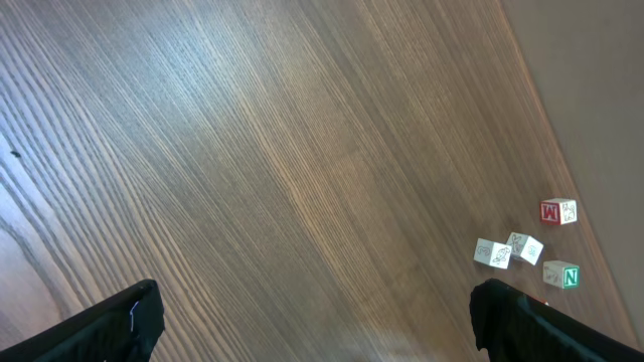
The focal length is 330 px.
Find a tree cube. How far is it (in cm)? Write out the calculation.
Position in the image: (557, 209)
Edges: (558, 198), (558, 224)
Apparent size = 224 − 198 = 26 px
Actual size ≈ 3.6 cm
Distance from the camera = focal length × actual size / apparent size = 330 × 3.6 / 26 = 45.7 cm
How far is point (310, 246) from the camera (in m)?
0.368
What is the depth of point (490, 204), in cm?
44.3
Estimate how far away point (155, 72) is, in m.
0.320
